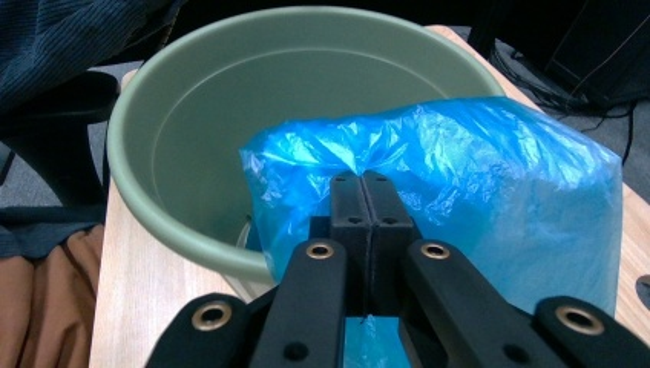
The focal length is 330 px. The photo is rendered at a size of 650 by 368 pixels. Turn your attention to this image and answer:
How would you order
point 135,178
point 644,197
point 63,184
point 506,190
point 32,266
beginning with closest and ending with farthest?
1. point 506,190
2. point 135,178
3. point 32,266
4. point 63,184
5. point 644,197

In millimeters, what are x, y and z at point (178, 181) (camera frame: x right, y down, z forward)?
(-98, -2, 223)

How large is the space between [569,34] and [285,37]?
1.559m

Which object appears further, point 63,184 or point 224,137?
point 63,184

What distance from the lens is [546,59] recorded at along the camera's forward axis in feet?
4.739

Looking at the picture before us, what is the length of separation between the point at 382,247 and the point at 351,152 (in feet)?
0.178

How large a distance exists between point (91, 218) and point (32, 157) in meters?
0.106

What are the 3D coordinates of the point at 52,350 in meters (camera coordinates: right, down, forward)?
(-0.235, 0.144, 0.287)

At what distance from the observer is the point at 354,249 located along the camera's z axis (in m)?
0.079

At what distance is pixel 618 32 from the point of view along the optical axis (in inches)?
46.71

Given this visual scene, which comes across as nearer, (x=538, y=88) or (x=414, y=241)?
(x=414, y=241)

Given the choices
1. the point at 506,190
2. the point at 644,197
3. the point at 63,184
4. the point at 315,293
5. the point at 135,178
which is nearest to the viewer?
the point at 315,293

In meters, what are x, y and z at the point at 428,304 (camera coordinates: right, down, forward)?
(0.019, 0.022, 0.061)

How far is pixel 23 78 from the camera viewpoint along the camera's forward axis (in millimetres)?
343

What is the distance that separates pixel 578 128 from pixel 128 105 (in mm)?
1699

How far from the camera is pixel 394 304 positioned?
0.263 ft

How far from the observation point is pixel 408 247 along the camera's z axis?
74 mm

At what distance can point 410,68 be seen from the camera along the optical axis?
25.1 cm

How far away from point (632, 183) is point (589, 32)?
59.0 centimetres

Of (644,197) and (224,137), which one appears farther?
(644,197)

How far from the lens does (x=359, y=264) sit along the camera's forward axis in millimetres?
80

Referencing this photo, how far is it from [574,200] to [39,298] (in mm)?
433

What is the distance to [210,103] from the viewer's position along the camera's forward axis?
0.824 ft
